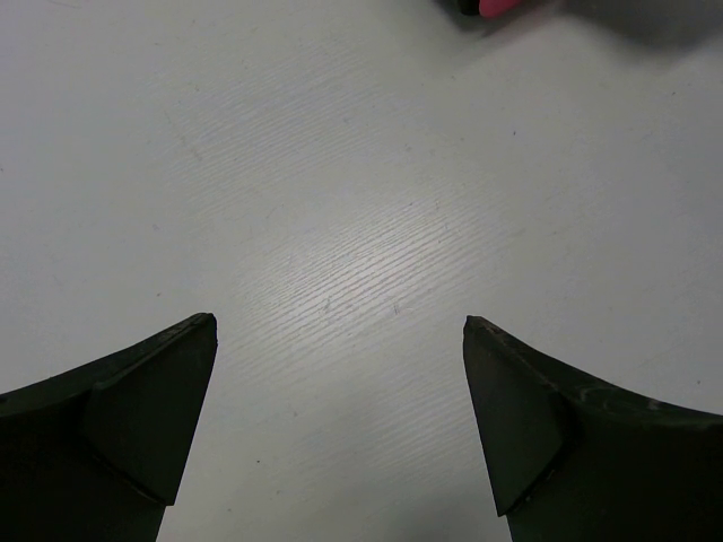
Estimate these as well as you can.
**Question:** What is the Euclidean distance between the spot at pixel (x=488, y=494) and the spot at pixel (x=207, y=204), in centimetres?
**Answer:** 28.0 centimetres

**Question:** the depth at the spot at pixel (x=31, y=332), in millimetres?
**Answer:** 322 millimetres

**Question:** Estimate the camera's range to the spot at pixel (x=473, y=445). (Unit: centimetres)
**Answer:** 28.5 centimetres

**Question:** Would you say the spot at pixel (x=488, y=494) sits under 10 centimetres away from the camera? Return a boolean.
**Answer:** false

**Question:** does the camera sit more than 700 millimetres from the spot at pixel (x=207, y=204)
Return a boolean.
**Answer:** false

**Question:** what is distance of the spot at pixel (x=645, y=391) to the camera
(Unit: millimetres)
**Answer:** 285 millimetres

